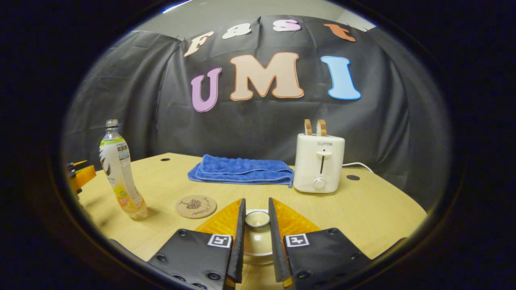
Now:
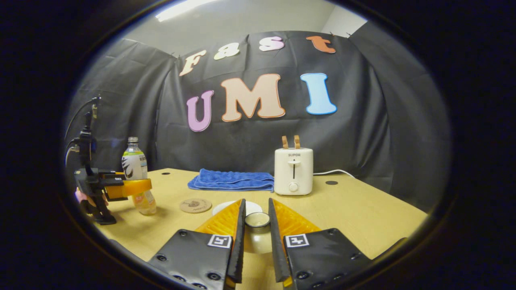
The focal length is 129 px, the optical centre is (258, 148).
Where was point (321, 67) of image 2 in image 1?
[343, 52]
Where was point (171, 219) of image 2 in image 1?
[164, 226]
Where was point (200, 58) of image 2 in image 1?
[207, 38]
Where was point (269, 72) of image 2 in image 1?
[285, 51]
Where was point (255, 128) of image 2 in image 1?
[269, 108]
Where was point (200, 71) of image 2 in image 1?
[207, 49]
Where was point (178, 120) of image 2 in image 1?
[181, 100]
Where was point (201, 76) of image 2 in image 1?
[208, 54]
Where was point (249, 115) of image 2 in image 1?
[262, 94]
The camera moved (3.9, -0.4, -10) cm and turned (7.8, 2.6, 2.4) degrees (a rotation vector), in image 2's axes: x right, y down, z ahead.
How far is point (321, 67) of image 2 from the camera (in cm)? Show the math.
Match in image 1: (343, 52)
Lens distortion: too large to triangulate
Depth ≈ 63.4 cm
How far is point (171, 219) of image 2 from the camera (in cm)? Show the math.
Match in image 1: (164, 226)
Lens distortion: too large to triangulate
Depth ≈ 22.0 cm
